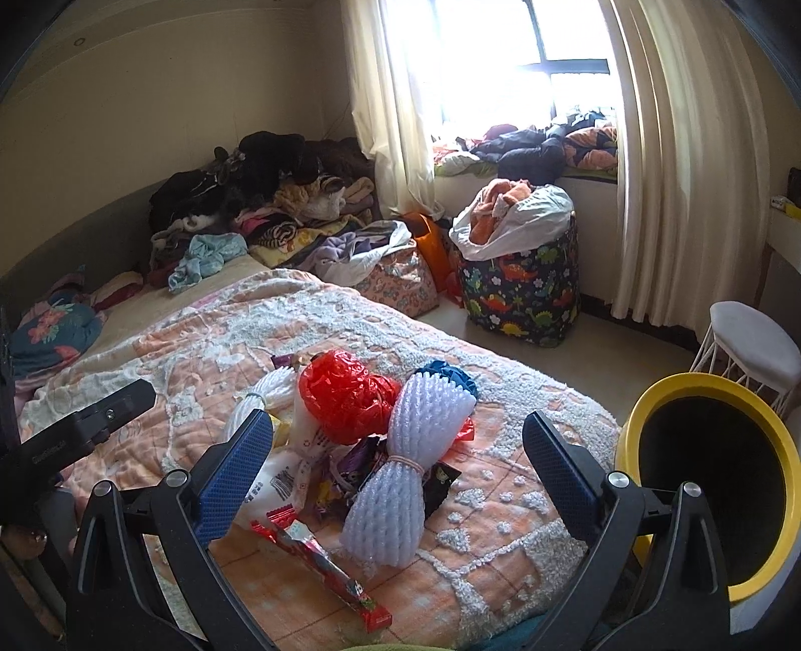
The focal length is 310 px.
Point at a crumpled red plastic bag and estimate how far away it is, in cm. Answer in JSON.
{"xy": [346, 396], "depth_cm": 21.5}
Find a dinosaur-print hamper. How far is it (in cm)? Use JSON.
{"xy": [520, 286], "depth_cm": 101.8}
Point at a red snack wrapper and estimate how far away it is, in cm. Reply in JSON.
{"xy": [326, 561], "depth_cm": 14.3}
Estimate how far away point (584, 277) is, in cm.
116.7
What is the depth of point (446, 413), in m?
0.214
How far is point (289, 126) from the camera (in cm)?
193.0
